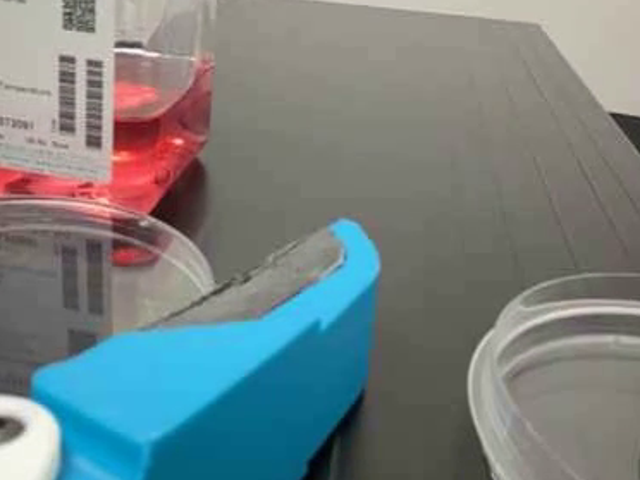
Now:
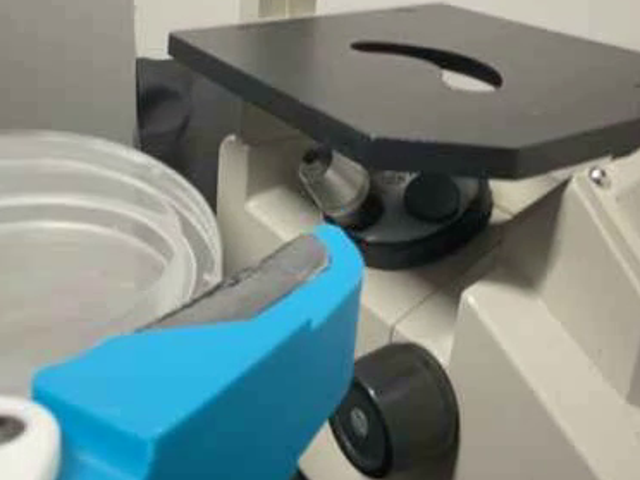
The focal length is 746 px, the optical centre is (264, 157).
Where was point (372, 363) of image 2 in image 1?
out of view
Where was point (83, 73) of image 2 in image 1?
[559, 127]
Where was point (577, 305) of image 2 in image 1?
out of view
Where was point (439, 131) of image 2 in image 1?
out of view
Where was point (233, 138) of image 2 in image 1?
out of view
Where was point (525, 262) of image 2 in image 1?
out of view
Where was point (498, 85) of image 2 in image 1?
out of view
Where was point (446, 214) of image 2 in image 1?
out of view
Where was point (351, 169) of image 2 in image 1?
out of view
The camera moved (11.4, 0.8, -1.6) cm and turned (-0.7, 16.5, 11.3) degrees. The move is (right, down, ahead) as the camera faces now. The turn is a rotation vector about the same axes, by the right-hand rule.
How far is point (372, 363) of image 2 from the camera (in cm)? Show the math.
Same point in image 1: out of view, so can't triangulate
Depth by eye: about 26.2 cm
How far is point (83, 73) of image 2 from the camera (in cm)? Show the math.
Same point in image 1: (559, 127)
Lens distortion: small
With the camera's turn undone = (559, 127) rotated by (0.7, -16.5, -11.3) degrees = (320, 87)
Parallax in x = 320 - 83 = 237 px
Pixels from centre = 320 - 264 = 56 px
Depth = (focal length * move right - pixels from centre * move ahead) / parallax = (746 * 11.4 - 56 * (-1.6)) / 237 = (8504.4 - (-89.6)) / 237 = 8594 / 237 = 36.3 cm
